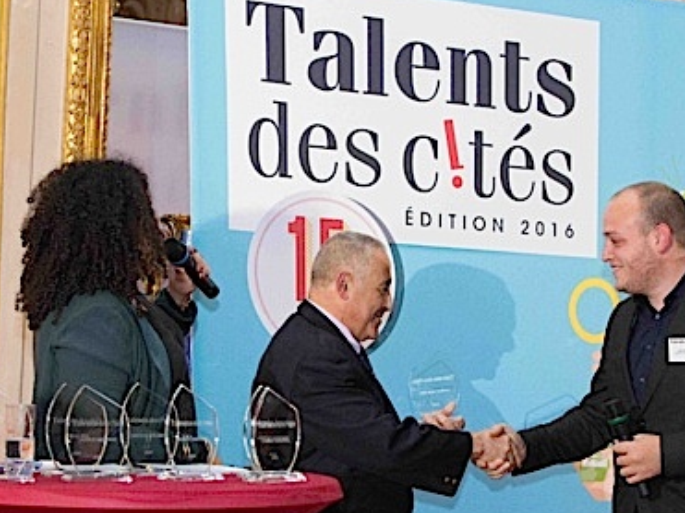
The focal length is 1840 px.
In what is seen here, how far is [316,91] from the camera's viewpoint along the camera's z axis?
4.90 metres

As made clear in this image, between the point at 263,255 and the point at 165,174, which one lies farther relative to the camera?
the point at 165,174

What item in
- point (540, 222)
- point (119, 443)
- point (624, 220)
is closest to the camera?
point (119, 443)

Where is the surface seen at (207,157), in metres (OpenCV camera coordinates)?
(-0.35, -0.25, 4.73)

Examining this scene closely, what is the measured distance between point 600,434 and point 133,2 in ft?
9.47

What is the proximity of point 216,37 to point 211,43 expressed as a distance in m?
0.02

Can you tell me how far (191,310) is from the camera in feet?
15.8

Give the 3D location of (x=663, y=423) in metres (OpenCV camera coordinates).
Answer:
(0.74, 0.39, 4.26)

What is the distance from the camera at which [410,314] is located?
198 inches

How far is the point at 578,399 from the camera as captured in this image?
5.27 metres

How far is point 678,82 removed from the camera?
5.42 m

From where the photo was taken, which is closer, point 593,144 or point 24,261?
point 24,261

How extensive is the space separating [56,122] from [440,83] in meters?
1.18

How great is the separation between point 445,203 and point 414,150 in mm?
176

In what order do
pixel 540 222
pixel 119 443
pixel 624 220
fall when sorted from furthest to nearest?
1. pixel 540 222
2. pixel 624 220
3. pixel 119 443

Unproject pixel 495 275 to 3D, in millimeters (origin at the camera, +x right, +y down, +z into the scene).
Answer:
(430, 54, 5157)

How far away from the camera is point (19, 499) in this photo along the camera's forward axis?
302cm

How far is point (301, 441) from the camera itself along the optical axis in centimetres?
394

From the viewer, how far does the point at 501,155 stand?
515cm

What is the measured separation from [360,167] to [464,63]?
0.45 metres

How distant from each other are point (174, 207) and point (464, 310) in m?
1.19

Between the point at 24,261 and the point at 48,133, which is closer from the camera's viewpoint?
the point at 24,261

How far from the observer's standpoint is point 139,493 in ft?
9.93
